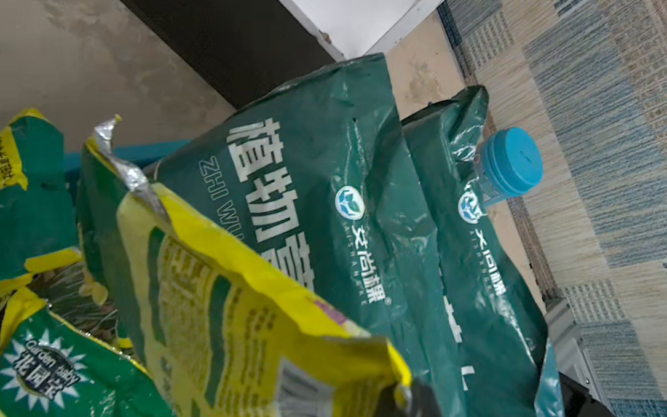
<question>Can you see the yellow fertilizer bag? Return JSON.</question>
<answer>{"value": true}</answer>
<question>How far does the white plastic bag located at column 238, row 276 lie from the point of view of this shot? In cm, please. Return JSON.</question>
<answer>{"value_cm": null}</answer>
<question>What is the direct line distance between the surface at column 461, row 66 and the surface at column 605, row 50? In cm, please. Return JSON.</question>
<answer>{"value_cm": 29.7}</answer>
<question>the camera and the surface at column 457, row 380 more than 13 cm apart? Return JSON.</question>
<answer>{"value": true}</answer>
